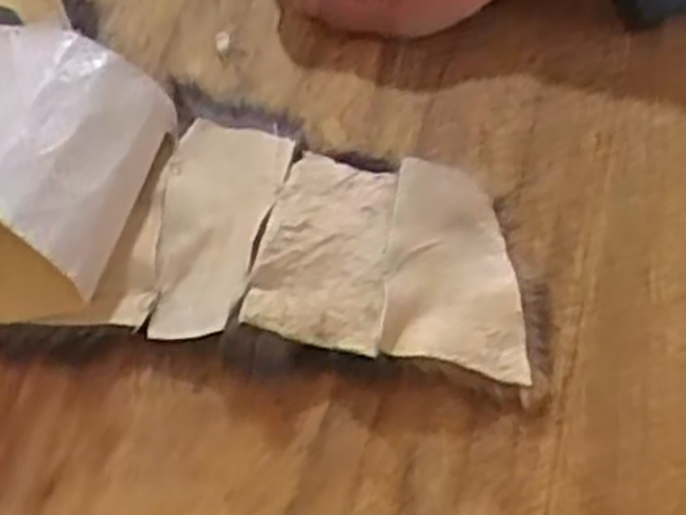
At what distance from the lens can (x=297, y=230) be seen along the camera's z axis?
41.6cm

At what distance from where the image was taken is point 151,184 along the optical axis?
1.405ft

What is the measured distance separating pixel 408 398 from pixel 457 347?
28mm

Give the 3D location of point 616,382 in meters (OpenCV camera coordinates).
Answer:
(0.114, 0.052, 0.408)

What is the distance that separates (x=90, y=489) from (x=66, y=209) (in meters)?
0.112

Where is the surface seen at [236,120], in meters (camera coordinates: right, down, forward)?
(-0.050, -0.064, 0.456)

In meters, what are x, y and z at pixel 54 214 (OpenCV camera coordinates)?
(-0.114, -0.017, 0.384)

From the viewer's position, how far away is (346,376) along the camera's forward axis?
40.3cm

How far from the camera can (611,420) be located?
0.400 meters

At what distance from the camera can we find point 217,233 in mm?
430

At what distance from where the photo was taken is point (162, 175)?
1.426ft

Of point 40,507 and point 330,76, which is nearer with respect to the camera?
point 40,507

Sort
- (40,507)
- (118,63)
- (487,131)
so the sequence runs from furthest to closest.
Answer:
1. (487,131)
2. (118,63)
3. (40,507)

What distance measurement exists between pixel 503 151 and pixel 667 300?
0.101 metres

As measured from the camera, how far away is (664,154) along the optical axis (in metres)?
0.461

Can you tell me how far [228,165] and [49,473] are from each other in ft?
0.503

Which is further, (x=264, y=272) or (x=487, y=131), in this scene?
(x=487, y=131)

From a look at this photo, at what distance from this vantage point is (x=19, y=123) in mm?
396

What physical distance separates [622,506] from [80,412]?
221mm

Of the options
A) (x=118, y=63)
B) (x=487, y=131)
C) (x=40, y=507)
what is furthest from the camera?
(x=487, y=131)

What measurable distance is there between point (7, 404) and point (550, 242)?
0.802 ft

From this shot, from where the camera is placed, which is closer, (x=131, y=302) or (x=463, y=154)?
(x=131, y=302)

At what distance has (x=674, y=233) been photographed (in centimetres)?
44.0
